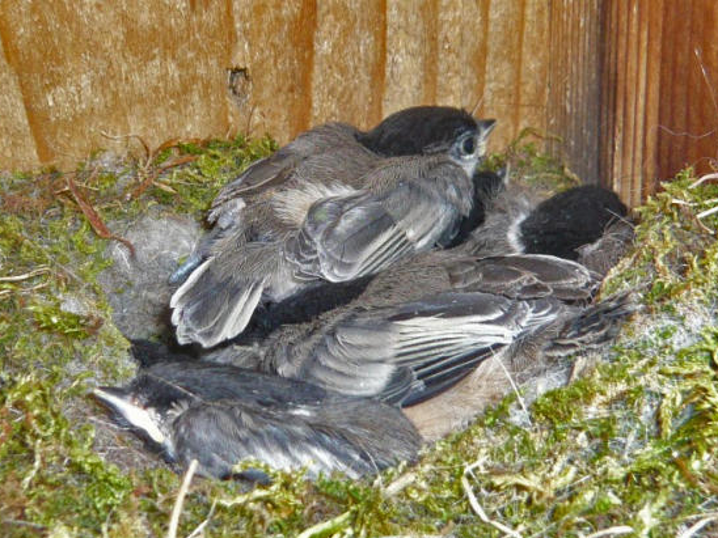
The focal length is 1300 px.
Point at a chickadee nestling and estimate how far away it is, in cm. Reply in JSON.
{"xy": [442, 329], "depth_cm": 26.7}
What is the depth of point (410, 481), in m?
0.229
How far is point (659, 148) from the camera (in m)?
0.295
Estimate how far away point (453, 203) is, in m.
0.299
